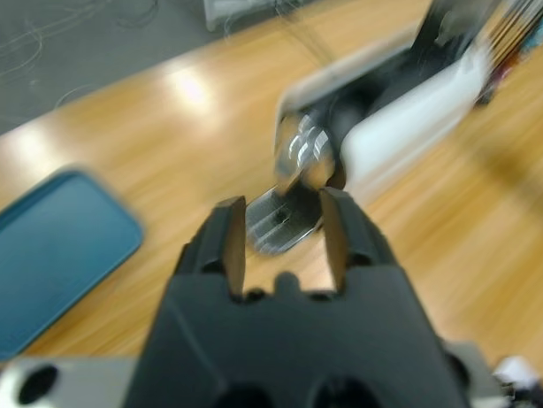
The range from the camera to pixel 144,200 is 0.383 metres.
A string stretched from pixel 200,27 to pixel 225,24 would measure 0.159 metres.
As for pixel 403,85 and pixel 469,227, the farther away is pixel 469,227.
From where the picture was taken, pixel 200,27 is about 1.664 metres away.
Between pixel 144,200 and pixel 539,243, the distance is 0.612 metres.
